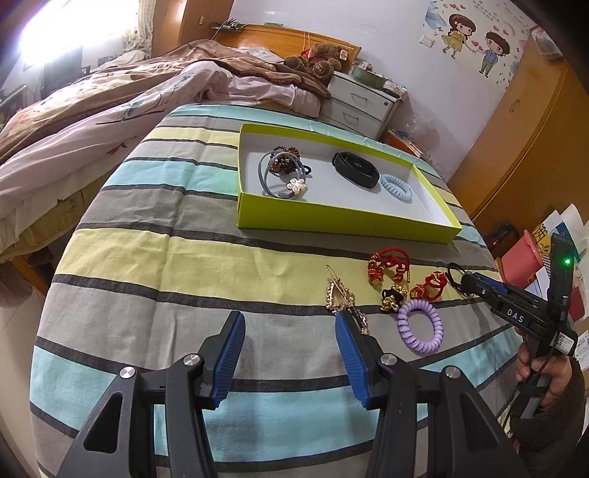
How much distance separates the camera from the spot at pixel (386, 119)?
Roughly 103.0 centimetres.
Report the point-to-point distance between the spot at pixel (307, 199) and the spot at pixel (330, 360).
Roughly 15.1 centimetres.
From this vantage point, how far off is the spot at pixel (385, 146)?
40.6 centimetres or so.
